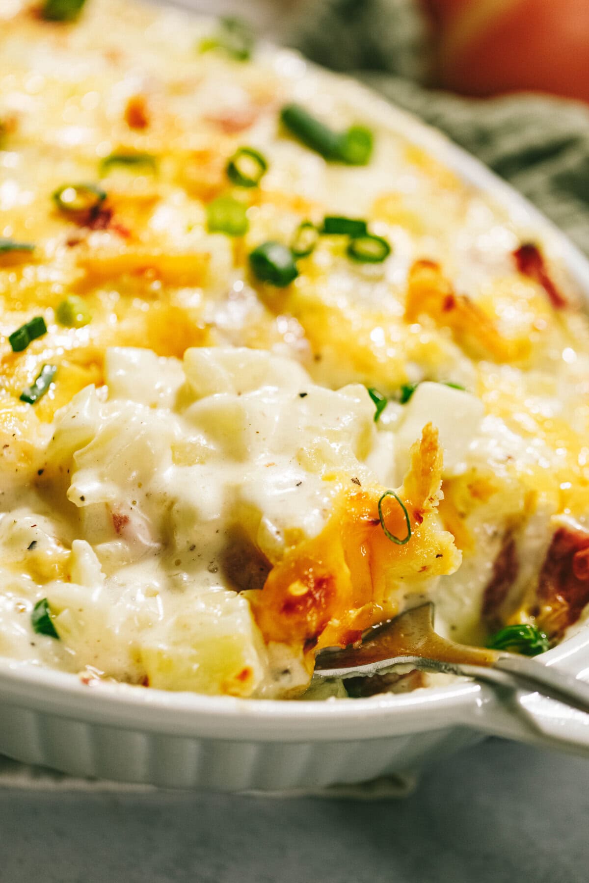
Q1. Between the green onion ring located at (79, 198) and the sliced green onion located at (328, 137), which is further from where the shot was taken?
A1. It would be the sliced green onion.

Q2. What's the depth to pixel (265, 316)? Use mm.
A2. Approximately 315 mm.

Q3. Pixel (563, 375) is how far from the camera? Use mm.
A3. It's 337 mm away.

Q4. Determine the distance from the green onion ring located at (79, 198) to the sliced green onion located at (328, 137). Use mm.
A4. ~95 mm

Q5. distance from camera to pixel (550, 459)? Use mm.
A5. 304 mm or so.

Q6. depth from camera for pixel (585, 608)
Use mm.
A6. About 294 mm.

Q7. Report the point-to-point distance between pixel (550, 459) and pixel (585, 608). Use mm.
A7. Somewhere around 38 mm.

